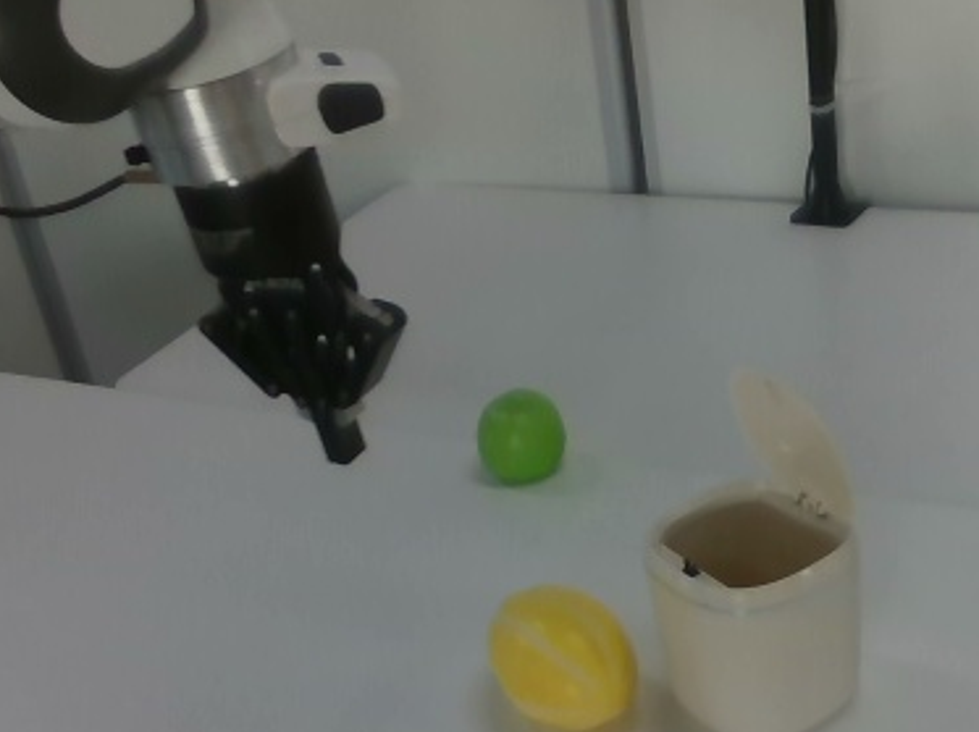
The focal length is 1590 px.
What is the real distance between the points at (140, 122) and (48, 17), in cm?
12.0
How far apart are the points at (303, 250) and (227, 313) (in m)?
0.091
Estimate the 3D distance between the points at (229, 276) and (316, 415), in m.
0.102
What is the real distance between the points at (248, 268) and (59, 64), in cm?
16.2
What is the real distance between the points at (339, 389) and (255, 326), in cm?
5.5
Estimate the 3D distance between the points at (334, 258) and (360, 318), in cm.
3.4
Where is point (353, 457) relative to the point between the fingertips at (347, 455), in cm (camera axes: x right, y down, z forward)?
0.4, 0.2, -0.6
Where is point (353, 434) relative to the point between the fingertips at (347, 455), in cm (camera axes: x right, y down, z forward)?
0.6, -1.1, -1.9
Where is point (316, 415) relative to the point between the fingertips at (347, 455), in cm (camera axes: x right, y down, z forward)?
-1.3, -2.0, -2.5
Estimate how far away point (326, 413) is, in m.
0.877
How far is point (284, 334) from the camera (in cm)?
85.5
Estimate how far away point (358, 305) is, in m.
0.828
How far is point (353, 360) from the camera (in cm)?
84.1
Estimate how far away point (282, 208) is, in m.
0.792
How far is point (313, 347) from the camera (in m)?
0.846
